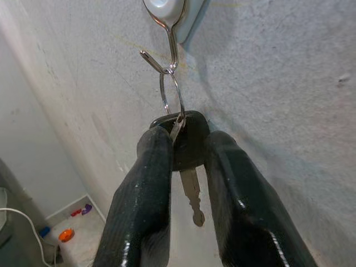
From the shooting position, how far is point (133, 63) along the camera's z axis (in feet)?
0.56

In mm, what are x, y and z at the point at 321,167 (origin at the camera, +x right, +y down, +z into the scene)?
(52, 13, 81)

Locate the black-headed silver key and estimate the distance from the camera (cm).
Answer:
(188, 162), 12.5 cm

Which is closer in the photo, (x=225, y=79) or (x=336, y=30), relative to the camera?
(x=336, y=30)

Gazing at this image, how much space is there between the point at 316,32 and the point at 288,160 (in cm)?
4.8

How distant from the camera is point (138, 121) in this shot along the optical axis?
21.4cm

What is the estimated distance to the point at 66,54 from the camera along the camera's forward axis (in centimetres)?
34.6

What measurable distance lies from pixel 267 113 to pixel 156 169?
5.1cm

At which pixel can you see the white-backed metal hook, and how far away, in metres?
(169, 39), 0.110 metres

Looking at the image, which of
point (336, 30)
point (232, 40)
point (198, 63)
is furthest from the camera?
point (198, 63)

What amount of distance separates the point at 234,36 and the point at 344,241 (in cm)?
9.0

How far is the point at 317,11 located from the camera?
0.206 ft

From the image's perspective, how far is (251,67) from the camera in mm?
88

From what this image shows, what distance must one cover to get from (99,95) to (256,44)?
0.24 meters

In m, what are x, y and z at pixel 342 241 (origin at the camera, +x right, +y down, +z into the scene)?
(0.063, 0.042, 0.087)

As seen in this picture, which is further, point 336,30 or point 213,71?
point 213,71

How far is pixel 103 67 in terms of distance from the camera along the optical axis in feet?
0.76

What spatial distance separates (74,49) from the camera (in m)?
0.30

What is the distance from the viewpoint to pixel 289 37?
7.1cm
